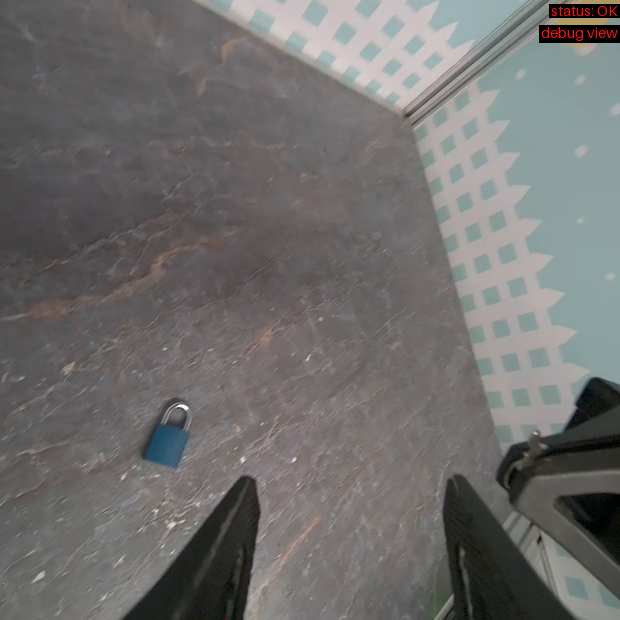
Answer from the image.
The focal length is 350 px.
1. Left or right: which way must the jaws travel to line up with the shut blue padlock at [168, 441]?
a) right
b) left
b)
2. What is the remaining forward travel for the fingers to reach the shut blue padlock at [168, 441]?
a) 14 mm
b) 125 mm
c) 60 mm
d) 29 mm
b)
